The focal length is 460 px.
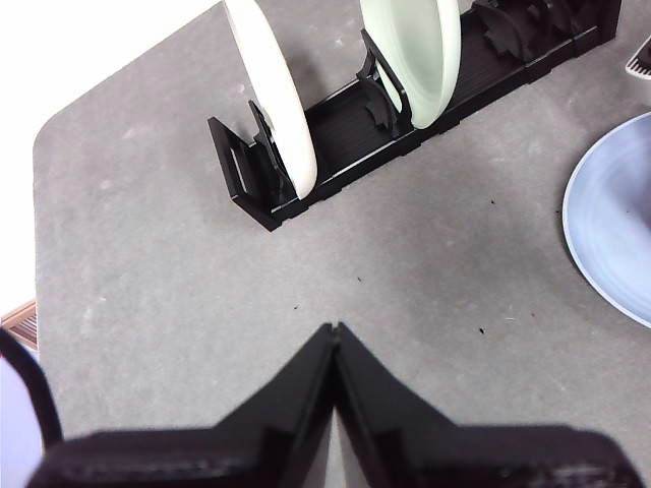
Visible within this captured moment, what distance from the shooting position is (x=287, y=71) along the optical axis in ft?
1.183

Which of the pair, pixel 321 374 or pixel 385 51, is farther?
pixel 385 51

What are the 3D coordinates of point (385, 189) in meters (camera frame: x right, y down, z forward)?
(0.055, -0.058, 0.488)

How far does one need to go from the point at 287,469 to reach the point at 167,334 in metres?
0.491

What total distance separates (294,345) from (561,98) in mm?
357

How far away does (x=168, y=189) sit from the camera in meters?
0.610

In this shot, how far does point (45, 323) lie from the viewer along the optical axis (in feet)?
1.979

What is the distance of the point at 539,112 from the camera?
1.495 feet

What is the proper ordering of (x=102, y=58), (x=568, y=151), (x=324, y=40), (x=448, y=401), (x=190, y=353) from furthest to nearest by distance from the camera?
(x=102, y=58) → (x=324, y=40) → (x=190, y=353) → (x=568, y=151) → (x=448, y=401)

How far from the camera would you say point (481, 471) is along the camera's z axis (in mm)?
51

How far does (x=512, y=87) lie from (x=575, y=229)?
0.568ft

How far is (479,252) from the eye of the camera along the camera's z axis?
1.393 feet

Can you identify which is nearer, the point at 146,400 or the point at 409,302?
the point at 409,302

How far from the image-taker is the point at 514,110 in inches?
18.39

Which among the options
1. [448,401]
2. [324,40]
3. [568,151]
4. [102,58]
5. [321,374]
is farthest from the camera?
[102,58]

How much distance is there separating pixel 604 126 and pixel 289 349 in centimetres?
36.3

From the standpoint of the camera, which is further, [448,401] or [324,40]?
[324,40]

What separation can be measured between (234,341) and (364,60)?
368 mm

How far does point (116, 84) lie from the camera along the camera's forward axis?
0.749 meters

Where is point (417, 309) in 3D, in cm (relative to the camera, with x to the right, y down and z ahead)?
(7.8, 6.0, 42.6)

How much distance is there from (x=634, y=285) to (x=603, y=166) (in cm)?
10.6

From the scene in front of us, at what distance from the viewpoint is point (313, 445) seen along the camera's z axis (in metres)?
0.091

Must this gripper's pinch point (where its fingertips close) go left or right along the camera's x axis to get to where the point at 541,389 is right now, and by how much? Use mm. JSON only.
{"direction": "right", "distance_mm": 163}

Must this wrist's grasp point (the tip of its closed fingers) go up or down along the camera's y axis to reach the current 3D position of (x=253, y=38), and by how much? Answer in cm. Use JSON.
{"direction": "up", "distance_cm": 18.3}

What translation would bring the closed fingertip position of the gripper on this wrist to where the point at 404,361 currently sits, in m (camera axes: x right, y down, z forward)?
(0.062, 0.075, 0.290)

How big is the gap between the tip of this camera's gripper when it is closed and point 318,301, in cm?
34.4

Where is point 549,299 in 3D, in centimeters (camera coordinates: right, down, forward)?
(18.1, 4.6, 38.8)
